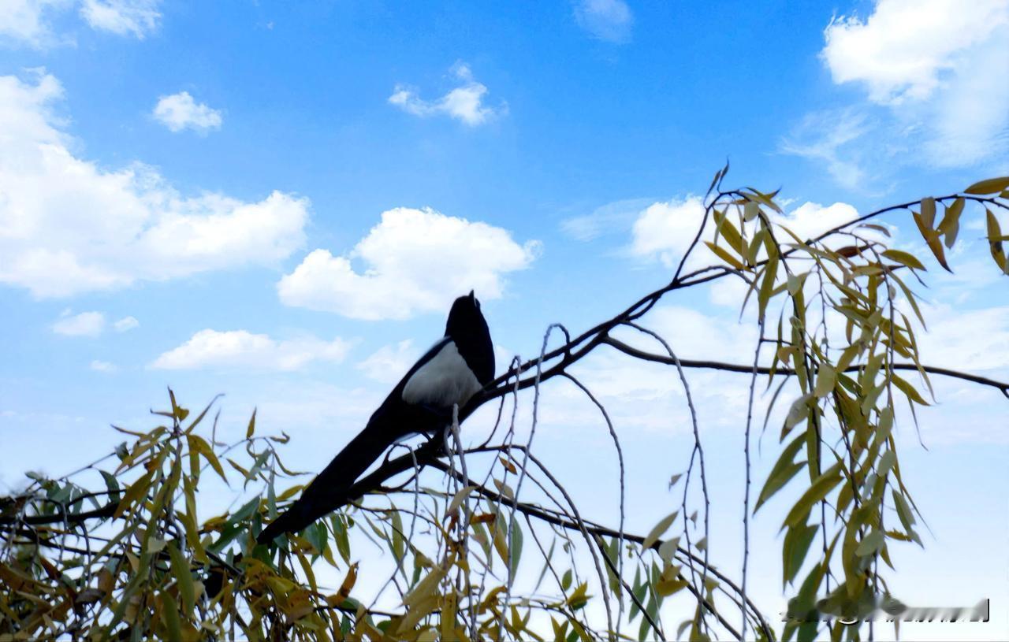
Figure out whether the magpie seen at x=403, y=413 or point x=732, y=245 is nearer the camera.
Point x=732, y=245.
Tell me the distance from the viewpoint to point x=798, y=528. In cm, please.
105.7 cm.
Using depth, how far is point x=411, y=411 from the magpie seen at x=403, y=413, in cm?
1.0 cm.
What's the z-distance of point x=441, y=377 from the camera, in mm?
1721 mm.
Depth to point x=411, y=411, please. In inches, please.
66.0 in.
